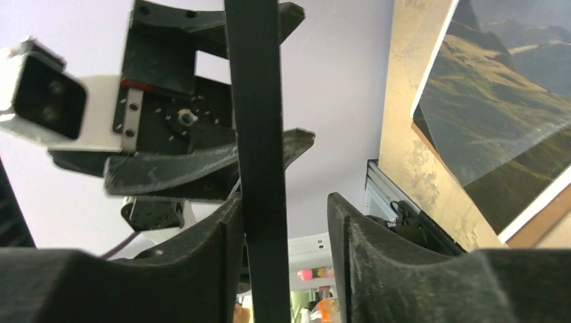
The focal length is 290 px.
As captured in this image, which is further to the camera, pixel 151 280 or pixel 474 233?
pixel 474 233

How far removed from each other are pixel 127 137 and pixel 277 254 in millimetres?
139

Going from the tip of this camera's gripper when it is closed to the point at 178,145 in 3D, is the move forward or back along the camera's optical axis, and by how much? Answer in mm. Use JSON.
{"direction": "forward", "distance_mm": 70}

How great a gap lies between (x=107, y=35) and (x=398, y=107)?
2.085ft

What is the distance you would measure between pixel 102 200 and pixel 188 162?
0.78 metres

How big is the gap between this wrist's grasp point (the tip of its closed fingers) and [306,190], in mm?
681

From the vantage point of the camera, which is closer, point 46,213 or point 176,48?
point 176,48

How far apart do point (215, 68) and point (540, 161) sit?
60.4cm

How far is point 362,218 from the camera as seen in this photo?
0.10 m

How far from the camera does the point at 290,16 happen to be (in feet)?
0.67

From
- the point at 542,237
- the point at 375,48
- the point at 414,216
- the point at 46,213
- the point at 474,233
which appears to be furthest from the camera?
the point at 46,213

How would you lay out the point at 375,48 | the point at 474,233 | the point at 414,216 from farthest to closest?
the point at 375,48, the point at 414,216, the point at 474,233

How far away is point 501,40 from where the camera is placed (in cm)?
36.7

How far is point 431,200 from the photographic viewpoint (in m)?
0.55

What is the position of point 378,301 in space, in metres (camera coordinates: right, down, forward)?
(0.020, 0.031, 0.066)

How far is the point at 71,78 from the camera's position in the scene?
0.19 m

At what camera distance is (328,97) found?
725mm

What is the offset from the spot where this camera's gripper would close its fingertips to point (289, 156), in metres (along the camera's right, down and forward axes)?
(0.001, -0.021, 0.031)

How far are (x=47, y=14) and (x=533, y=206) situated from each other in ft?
2.88

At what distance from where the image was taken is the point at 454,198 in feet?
1.58

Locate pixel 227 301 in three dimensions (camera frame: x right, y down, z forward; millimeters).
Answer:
(-22, 46, 100)

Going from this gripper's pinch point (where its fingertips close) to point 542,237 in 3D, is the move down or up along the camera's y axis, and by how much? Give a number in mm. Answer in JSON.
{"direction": "down", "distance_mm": 68}

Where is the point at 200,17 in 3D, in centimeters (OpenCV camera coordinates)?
(-6.7, -11.0, 21.5)

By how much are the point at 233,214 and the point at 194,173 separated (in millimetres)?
78

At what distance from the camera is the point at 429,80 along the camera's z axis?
1.717 ft

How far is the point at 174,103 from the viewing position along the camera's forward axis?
22.5 cm
